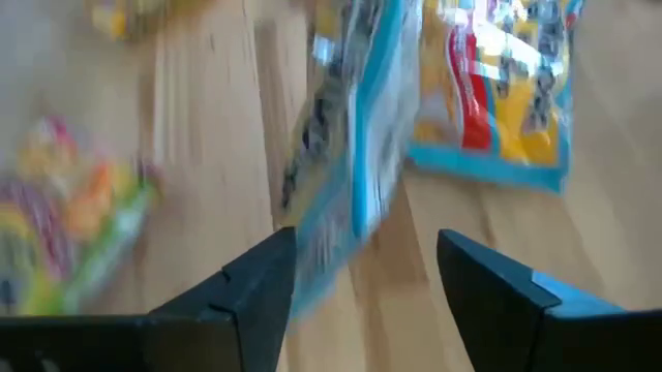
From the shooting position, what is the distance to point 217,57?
0.903ft

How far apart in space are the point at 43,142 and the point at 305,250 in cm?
22.4

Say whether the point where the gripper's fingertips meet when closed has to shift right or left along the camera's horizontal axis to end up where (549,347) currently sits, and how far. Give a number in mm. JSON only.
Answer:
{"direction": "right", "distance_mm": 26}

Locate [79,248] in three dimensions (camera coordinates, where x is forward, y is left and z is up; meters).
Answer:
(0.189, 0.147, -0.036)

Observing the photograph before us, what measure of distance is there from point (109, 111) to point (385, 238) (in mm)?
248

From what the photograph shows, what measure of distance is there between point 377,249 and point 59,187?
0.639 feet

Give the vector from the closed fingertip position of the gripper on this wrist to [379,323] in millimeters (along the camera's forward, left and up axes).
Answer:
(80, -13, -59)

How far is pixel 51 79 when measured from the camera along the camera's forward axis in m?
0.299

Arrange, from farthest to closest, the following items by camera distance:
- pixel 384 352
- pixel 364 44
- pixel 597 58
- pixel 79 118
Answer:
pixel 79 118 > pixel 597 58 > pixel 384 352 > pixel 364 44

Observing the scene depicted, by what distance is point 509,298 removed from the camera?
0.068m

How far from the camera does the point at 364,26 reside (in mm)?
103

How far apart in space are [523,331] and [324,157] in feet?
0.239

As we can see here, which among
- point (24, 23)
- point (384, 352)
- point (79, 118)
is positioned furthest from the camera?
point (24, 23)

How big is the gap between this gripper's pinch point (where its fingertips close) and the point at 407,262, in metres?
0.098

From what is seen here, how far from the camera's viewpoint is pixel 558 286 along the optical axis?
0.066m

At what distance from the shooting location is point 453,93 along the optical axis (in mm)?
184

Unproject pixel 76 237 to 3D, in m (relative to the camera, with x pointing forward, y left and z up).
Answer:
(0.191, 0.150, -0.029)

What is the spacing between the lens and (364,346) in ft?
0.612

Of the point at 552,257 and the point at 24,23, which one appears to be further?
the point at 24,23

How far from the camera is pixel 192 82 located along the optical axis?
0.888ft

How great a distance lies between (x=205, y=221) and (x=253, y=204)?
36 mm

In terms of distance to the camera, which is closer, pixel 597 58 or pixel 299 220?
pixel 299 220

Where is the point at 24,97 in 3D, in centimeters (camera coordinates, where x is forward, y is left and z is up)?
(29.7, 27.9, 7.9)

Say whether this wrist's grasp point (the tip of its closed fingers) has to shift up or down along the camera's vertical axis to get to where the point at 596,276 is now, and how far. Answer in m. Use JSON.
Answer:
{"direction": "down", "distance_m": 0.030}

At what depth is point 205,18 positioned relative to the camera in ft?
0.962

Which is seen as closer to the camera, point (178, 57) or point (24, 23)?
point (178, 57)

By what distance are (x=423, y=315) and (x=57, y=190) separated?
228 mm
